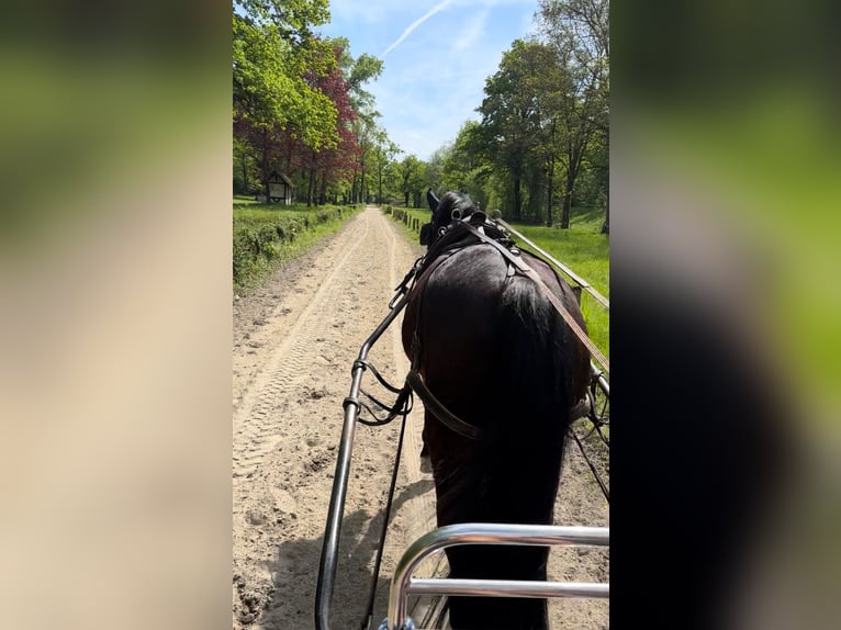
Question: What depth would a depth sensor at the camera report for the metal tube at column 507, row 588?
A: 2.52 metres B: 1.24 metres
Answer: B

